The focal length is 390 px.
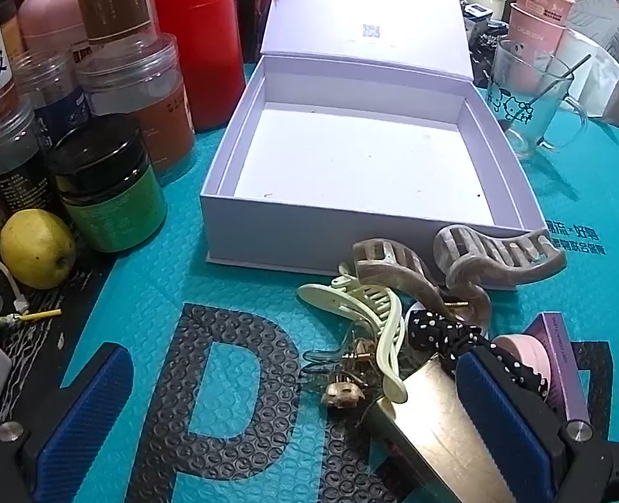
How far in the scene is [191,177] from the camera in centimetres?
31.7

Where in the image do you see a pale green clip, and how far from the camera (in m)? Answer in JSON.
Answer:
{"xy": [373, 319], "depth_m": 0.195}

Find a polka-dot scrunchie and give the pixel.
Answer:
(459,345)

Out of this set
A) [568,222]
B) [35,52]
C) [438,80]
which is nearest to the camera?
[35,52]

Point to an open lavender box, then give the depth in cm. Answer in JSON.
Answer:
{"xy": [357, 159], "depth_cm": 33.9}

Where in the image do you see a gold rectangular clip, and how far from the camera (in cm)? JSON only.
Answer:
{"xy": [453, 460], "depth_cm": 15.0}

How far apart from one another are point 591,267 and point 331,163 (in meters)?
0.250

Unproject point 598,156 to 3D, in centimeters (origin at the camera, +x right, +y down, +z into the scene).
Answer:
(37.2, -11.5, 39.2)

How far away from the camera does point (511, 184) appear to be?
276 millimetres

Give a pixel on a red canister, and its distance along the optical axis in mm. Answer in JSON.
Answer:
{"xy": [203, 43], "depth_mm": 298}

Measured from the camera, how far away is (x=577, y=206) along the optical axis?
0.330 metres

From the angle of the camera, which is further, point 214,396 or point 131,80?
point 131,80

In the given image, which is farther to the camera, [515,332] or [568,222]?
[568,222]

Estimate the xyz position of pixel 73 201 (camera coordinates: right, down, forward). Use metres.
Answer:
(-0.153, -0.031, 0.221)

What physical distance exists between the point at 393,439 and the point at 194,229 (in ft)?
0.641

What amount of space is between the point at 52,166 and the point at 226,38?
19.6 cm

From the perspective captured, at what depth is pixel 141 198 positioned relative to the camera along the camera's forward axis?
0.243 metres

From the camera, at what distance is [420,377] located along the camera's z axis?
176 millimetres

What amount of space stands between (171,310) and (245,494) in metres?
0.121

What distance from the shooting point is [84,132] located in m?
0.233

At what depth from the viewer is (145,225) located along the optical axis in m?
0.257

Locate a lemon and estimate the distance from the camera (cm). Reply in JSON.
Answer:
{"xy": [37, 248], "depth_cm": 20.8}

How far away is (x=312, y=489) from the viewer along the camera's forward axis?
171 mm
